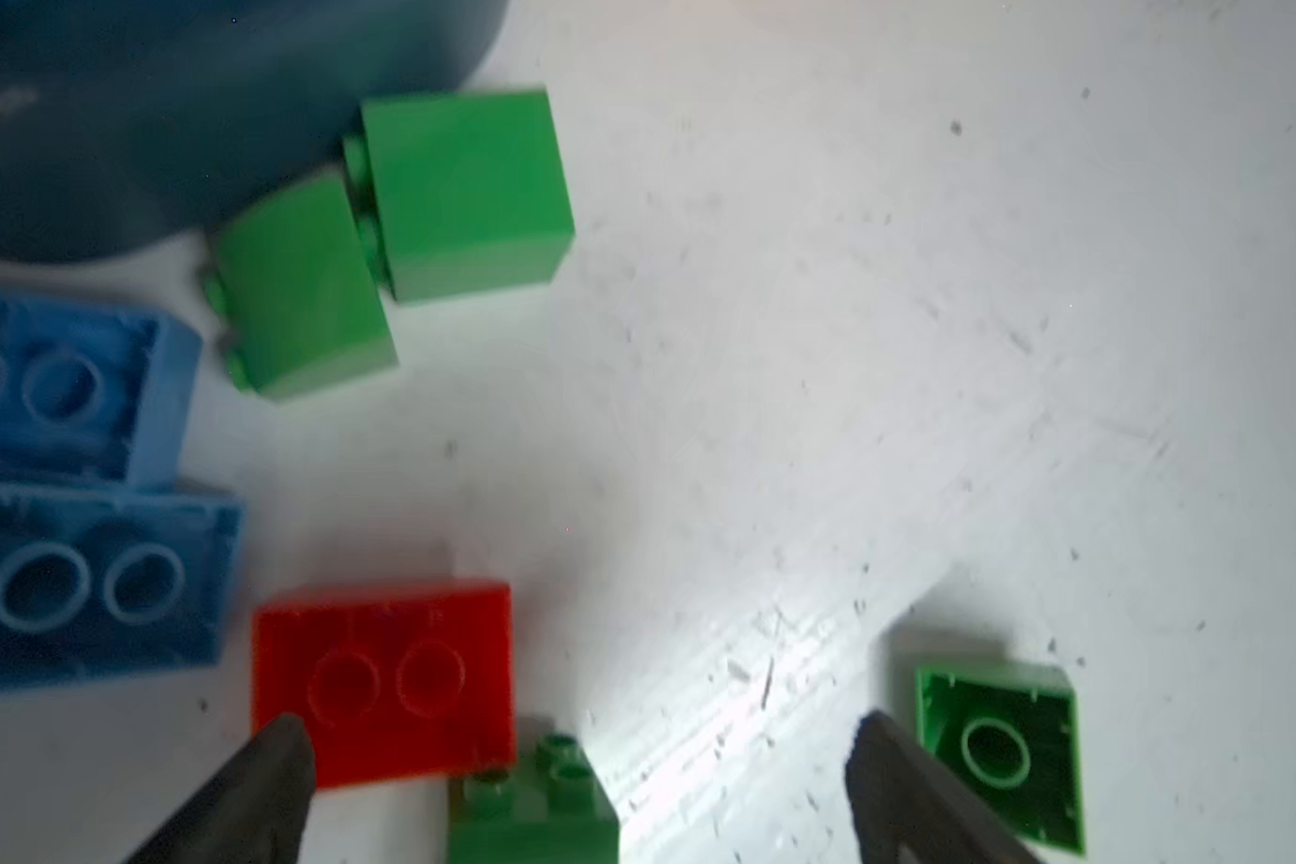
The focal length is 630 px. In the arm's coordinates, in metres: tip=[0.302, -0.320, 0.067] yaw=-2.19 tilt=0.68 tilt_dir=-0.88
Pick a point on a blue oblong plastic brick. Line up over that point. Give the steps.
Blue oblong plastic brick: at (31, 584)
Spot straight below the gripper: (522, 663)
Error right in the picture: about -0.089 m
Error up in the picture: about 0.021 m
Picture right, in the arm's axes = (cos(yaw), sin(yaw)) = (cos(-2.19), sin(-2.19)) = (-0.580, -0.814)
Picture up, in the arm's axes = (-sin(yaw), cos(yaw)) = (0.814, -0.580)
Move = error right * picture right + error up * picture up = -0.089 * (-0.580, -0.814) + 0.021 * (0.814, -0.580) = (0.069, 0.060) m
Target = tip + move = (0.302, -0.320) + (0.069, 0.060) = (0.371, -0.260) m
Distance to move = sqrt(0.069^2 + 0.060^2) = 0.091 m
Lined up before moving (within 0.02 m)? 0.091 >= 0.02, so no
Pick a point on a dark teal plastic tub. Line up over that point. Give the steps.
Dark teal plastic tub: at (106, 111)
Spot straight below the gripper: (522, 663)
Error right in the picture: about -0.064 m
Error up in the picture: about 0.082 m
Picture right, in the arm's axes = (cos(yaw), sin(yaw)) = (cos(-2.19), sin(-2.19)) = (-0.580, -0.814)
Picture up, in the arm's axes = (-sin(yaw), cos(yaw)) = (0.814, -0.580)
Move = error right * picture right + error up * picture up = -0.064 * (-0.580, -0.814) + 0.082 * (0.814, -0.580) = (0.104, 0.005) m
Target = tip + move = (0.302, -0.320) + (0.104, 0.005) = (0.406, -0.315) m
Distance to move = sqrt(0.104^2 + 0.005^2) = 0.104 m
Lined up before moving (within 0.02 m)? 0.104 >= 0.02, so no
